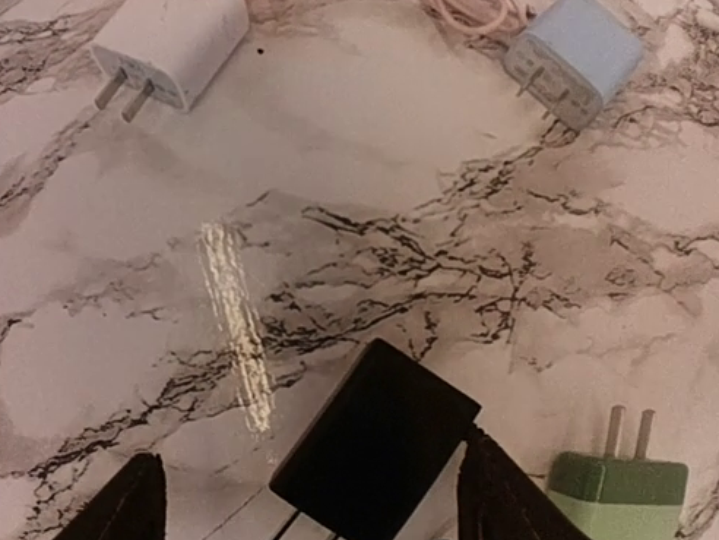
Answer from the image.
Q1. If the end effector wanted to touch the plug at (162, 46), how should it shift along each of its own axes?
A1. 0.045 m left / 0.071 m up / 0.104 m forward.

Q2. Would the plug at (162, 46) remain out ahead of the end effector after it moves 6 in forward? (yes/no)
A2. No.

